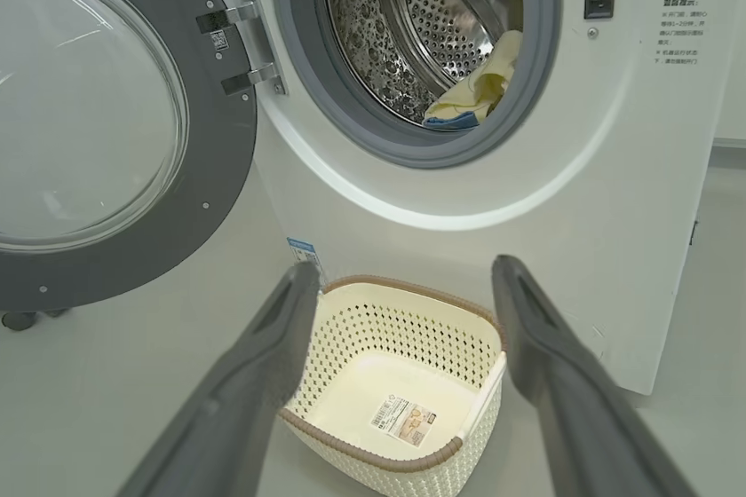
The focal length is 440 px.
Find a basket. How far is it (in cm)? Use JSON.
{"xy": [390, 410], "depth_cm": 59.2}
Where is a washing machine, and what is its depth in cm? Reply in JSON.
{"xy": [101, 55], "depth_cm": 42.8}
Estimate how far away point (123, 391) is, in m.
0.727
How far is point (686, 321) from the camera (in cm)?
63.2
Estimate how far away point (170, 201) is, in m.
0.529
